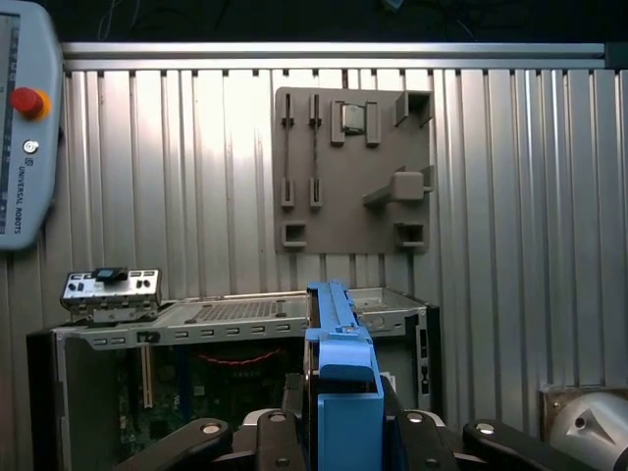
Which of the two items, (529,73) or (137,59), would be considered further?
(529,73)

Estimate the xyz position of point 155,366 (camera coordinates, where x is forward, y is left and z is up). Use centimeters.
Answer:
(47.8, 19.7, -15.6)

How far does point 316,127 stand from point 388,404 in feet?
1.358

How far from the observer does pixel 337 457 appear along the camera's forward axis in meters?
0.114

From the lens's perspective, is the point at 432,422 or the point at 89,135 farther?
the point at 89,135

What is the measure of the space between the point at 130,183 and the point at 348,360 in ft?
1.539

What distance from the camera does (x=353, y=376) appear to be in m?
0.117

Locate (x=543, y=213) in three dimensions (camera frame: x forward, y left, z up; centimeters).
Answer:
(54.6, -32.5, 3.9)

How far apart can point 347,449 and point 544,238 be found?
539 mm

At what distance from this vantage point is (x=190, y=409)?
0.485 meters

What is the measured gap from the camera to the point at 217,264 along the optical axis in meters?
0.508

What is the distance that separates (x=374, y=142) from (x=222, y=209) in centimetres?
21.7

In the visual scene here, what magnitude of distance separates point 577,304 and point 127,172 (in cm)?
64.7

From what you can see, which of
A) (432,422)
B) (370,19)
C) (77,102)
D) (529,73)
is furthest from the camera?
(370,19)

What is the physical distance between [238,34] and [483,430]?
4.880ft

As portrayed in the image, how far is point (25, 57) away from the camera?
458 mm

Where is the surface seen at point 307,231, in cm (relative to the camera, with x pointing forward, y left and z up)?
(50.9, 0.9, 1.3)

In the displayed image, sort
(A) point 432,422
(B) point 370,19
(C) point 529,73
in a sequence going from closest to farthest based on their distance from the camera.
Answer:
(A) point 432,422 < (C) point 529,73 < (B) point 370,19

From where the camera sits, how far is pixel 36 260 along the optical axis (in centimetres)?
48.9

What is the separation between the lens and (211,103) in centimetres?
51.0

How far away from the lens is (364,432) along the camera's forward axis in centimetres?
11.4

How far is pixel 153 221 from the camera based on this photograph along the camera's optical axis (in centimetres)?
50.2

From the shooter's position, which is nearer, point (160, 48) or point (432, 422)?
point (432, 422)
